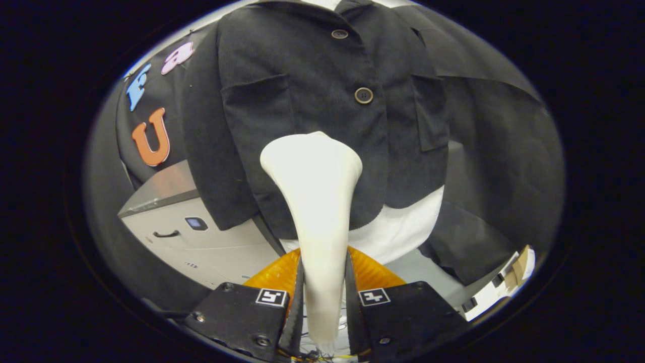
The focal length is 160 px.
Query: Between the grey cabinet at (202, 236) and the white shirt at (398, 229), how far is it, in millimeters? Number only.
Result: 378
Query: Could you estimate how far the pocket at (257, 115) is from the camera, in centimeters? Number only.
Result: 14.4
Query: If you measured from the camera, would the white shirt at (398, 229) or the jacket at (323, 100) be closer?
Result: jacket
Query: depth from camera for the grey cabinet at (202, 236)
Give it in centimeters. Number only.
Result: 23.1
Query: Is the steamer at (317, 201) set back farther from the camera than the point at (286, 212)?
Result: nope
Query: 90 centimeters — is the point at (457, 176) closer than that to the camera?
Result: yep
